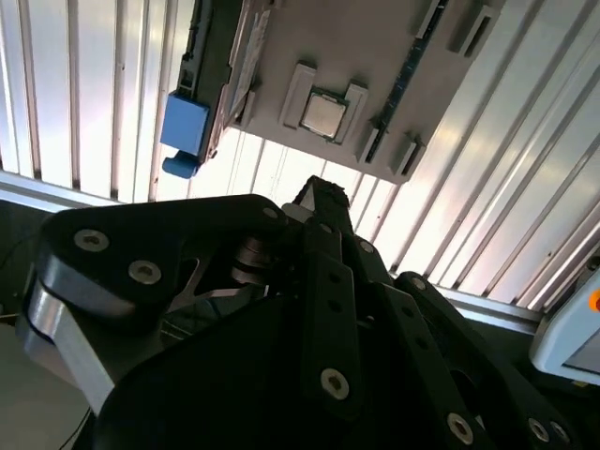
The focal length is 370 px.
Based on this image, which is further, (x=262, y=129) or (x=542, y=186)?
(x=542, y=186)

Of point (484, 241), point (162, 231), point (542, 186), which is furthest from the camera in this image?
point (484, 241)

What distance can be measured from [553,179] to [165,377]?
0.42 m

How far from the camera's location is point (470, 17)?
28.2 centimetres

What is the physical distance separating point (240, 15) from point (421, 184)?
261mm

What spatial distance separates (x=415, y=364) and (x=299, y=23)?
0.29 m

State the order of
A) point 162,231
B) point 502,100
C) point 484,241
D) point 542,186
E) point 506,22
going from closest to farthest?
point 162,231 < point 506,22 < point 502,100 < point 542,186 < point 484,241

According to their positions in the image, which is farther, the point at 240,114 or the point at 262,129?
the point at 262,129

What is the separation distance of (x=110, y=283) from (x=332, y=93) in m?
0.29

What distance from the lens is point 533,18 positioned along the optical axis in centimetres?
29.5

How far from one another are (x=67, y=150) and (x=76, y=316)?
1.198ft

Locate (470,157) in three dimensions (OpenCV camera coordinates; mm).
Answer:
(166, -62, 358)

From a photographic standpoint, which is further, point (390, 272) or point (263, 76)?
point (390, 272)

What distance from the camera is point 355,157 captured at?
35.0 cm

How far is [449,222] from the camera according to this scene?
0.40m

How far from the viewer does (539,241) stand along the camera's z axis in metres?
0.40

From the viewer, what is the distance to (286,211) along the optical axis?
5.29 inches

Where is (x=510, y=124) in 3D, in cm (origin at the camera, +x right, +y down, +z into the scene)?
(19.5, -9.0, 33.9)

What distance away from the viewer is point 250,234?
0.11 metres

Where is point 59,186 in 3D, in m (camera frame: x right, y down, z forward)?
(-0.254, -0.038, 0.390)

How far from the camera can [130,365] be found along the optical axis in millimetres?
67

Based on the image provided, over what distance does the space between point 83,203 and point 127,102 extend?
0.433 feet

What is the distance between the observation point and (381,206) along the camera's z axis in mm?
390
